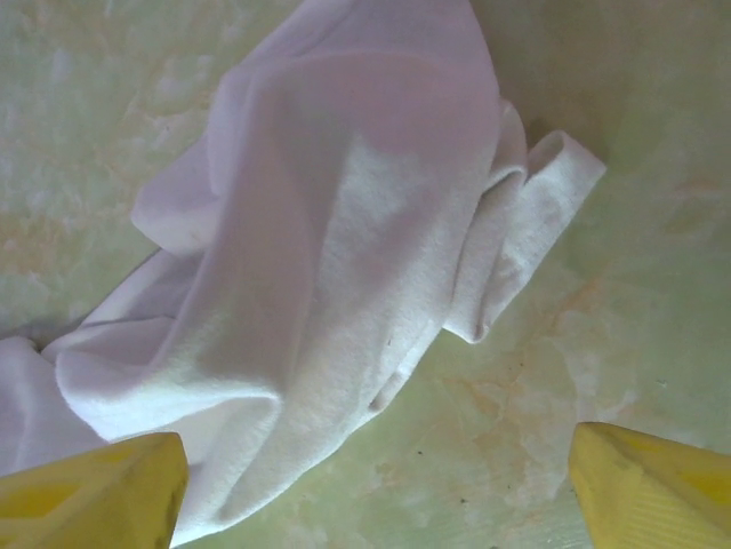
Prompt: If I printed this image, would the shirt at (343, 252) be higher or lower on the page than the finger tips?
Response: higher

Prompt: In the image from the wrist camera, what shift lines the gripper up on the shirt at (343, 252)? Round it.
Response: 0 in left, then 1 in up

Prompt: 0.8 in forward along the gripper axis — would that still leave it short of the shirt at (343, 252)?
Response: yes

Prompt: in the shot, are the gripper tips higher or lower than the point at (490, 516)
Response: higher

